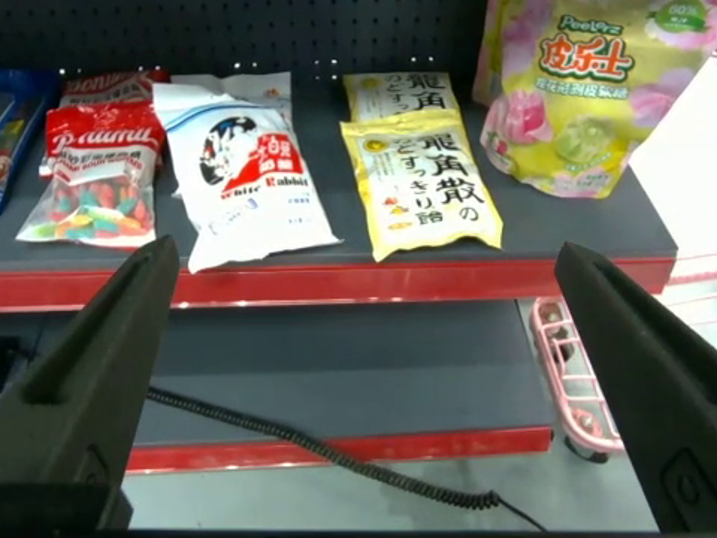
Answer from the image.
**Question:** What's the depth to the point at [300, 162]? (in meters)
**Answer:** 0.453 meters.

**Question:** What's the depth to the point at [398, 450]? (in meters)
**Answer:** 0.702 meters.

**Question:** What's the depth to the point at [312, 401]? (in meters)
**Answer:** 0.720 meters.

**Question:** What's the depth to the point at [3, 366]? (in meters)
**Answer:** 0.742 meters.

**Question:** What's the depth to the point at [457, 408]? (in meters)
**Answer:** 0.722 meters.

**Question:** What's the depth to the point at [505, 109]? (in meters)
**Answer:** 0.481 meters.

